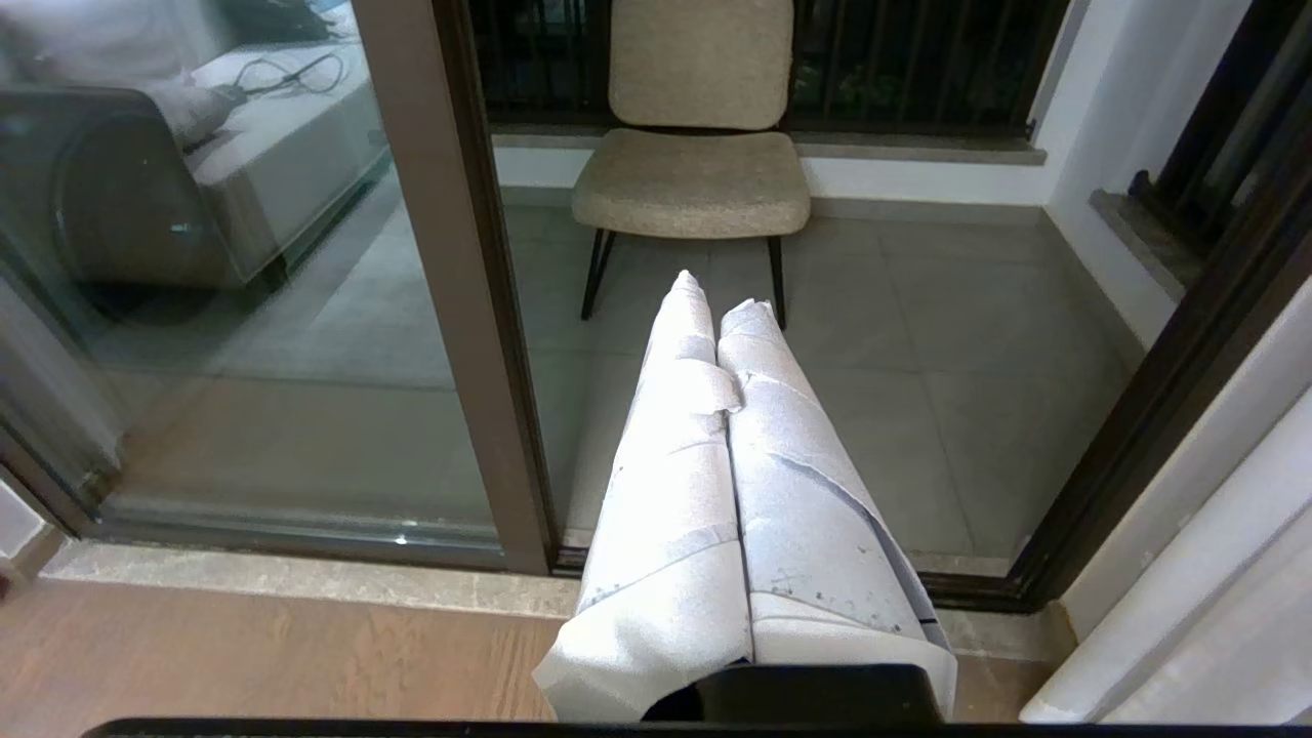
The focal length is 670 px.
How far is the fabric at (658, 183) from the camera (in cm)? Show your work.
Real size ≈ 62.2 cm
Edges: (577, 182), (807, 187)
Apparent size = √((807 - 577)² + (187 - 182)²) = 230 px
Distance = focal length × real size / apparent size = 670 × 62.2 / 230 = 181.2 cm
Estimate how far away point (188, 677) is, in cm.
116.2
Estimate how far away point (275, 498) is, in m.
1.251
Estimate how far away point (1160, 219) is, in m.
1.736
